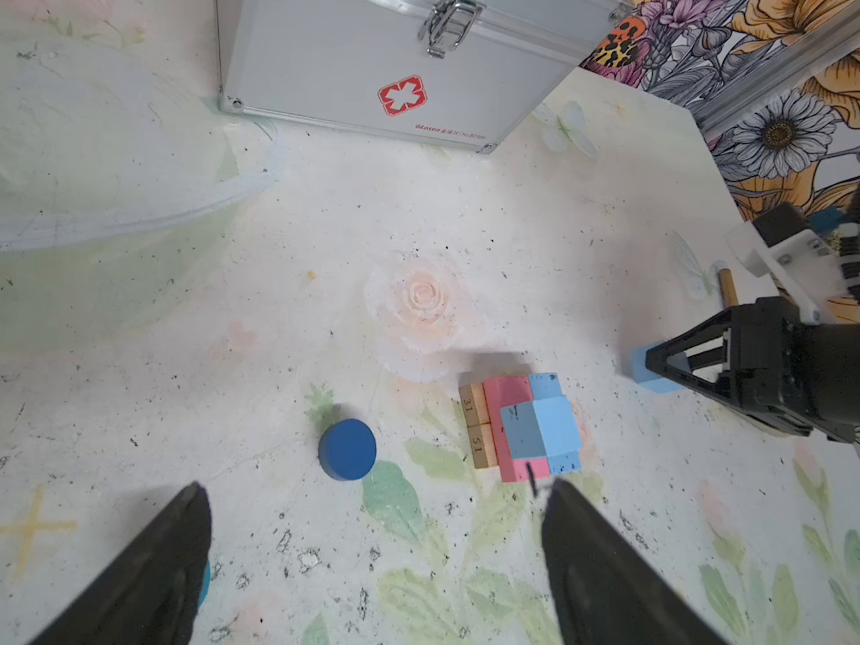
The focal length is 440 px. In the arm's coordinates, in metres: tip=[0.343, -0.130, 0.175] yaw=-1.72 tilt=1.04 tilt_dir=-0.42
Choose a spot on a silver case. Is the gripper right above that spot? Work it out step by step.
Silver case: pixel (319, 14)
Going straight down, the gripper lands at: (240, 522)
Offset right in the picture ~ -0.007 m (as if seen from straight overhead; perspective puts the point's pixel right of the landing spot)
Offset up in the picture ~ 0.243 m
Picture right, in the arm's axes = (cos(yaw), sin(yaw)) = (cos(-1.72), sin(-1.72)) = (-0.149, -0.989)
Picture up, in the arm's axes = (-sin(yaw), cos(yaw)) = (0.989, -0.149)
Move = offset right * picture right + offset up * picture up = -0.007 * (-0.149, -0.989) + 0.243 * (0.989, -0.149) = (0.241, -0.029) m
Goal = tip + move = (0.343, -0.130) + (0.241, -0.029) = (0.584, -0.159) m
Length of the move = sqrt(0.241**2 + (-0.029)**2) = 0.243 m
Lined up (within 0.02 m)? 0.243 >= 0.02, so no
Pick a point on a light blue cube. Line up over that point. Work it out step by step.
Light blue cube: pixel (542, 431)
Going straight down, the gripper lands at: (240, 522)
Offset right in the picture ~ 0.152 m
Offset up in the picture ~ 0.041 m
Picture right, in the arm's axes = (cos(yaw), sin(yaw)) = (cos(-1.72), sin(-1.72)) = (-0.149, -0.989)
Picture up, in the arm's axes = (-sin(yaw), cos(yaw)) = (0.989, -0.149)
Move = offset right * picture right + offset up * picture up = 0.152 * (-0.149, -0.989) + 0.041 * (0.989, -0.149) = (0.018, -0.156) m
Goal = tip + move = (0.343, -0.130) + (0.018, -0.156) = (0.361, -0.286) m
Length of the move = sqrt(0.018**2 + (-0.156)**2) = 0.157 m
Lined up before the move (within 0.02 m)? 0.157 >= 0.02, so no
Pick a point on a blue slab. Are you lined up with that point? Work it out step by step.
Blue slab: pixel (550, 379)
Going straight down, the gripper lands at: (240, 522)
Offset right in the picture ~ 0.197 m
Offset up in the picture ~ 0.081 m
Picture right, in the arm's axes = (cos(yaw), sin(yaw)) = (cos(-1.72), sin(-1.72)) = (-0.149, -0.989)
Picture up, in the arm's axes = (-sin(yaw), cos(yaw)) = (0.989, -0.149)
Move = offset right * picture right + offset up * picture up = 0.197 * (-0.149, -0.989) + 0.081 * (0.989, -0.149) = (0.051, -0.207) m
Goal = tip + move = (0.343, -0.130) + (0.051, -0.207) = (0.394, -0.337) m
Length of the move = sqrt(0.051**2 + (-0.207)**2) = 0.213 m
Lined up (within 0.02 m)? 0.213 >= 0.02, so no
